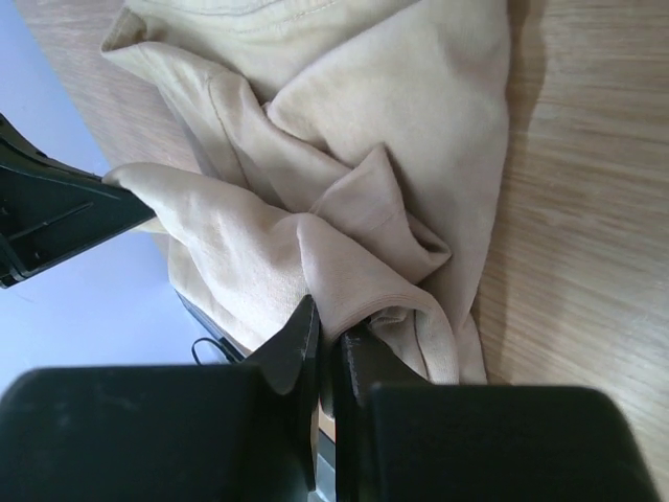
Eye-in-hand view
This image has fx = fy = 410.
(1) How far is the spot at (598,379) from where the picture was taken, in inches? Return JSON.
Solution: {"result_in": 5.3}
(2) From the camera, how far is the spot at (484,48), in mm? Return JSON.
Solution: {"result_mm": 96}
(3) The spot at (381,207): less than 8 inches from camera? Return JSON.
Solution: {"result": true}
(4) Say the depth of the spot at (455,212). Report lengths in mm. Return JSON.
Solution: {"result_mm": 131}
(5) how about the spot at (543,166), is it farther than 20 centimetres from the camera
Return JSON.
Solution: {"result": false}
